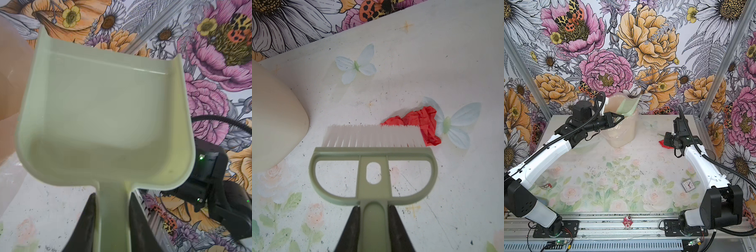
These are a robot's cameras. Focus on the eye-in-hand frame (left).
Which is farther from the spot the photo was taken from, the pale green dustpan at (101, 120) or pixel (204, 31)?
pixel (204, 31)
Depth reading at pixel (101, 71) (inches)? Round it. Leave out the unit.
5
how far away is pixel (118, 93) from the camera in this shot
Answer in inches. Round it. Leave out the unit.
5
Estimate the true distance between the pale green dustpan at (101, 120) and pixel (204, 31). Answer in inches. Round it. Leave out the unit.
26
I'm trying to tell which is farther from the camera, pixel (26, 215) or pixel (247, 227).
pixel (26, 215)
